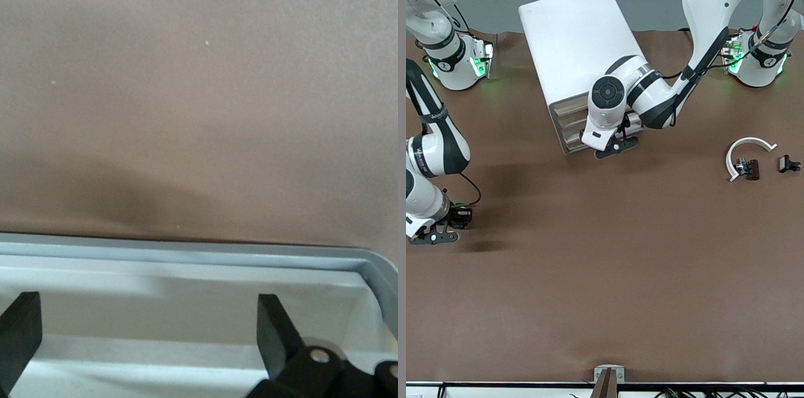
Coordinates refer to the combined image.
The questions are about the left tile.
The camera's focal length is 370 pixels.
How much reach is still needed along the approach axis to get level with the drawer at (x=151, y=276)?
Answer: 4.1 cm along the approach axis.
